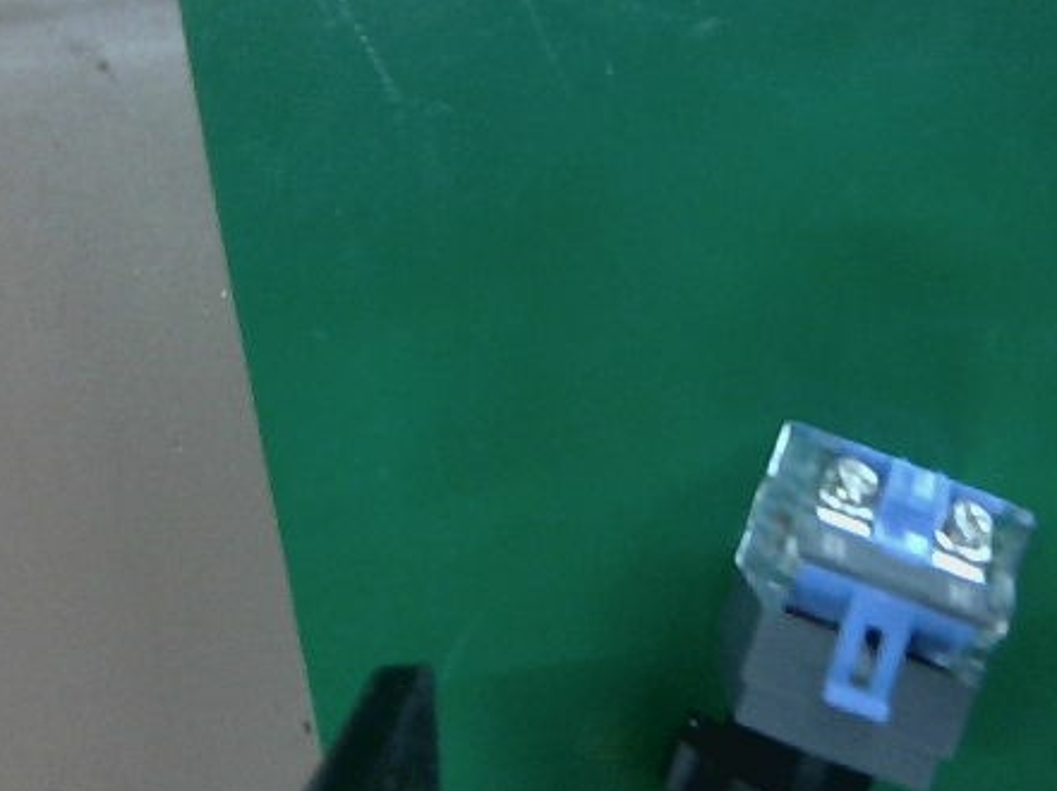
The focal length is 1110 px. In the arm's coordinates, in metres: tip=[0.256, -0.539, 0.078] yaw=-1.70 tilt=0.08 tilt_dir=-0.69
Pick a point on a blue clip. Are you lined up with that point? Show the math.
Blue clip: pixel (878, 612)
Going straight down, the gripper lands at: (769, 694)
Offset right in the image ~ 0.012 m
Offset up in the image ~ 0.017 m
Image right, in the arm's axes = (cos(yaw), sin(yaw)) = (cos(-1.70), sin(-1.70)) = (-0.129, -0.992)
Image up, in the arm's axes = (-sin(yaw), cos(yaw)) = (0.992, -0.129)
Move = offset right * image right + offset up * image up = 0.012 * (-0.129, -0.992) + 0.017 * (0.992, -0.129) = (0.015, -0.014) m
Goal = tip + move = (0.256, -0.539) + (0.015, -0.014) = (0.271, -0.553) m
Length of the move = sqrt(0.015**2 + (-0.014)**2) = 0.021 m
Lined up (within 0.02 m)? 0.021 >= 0.02, so no
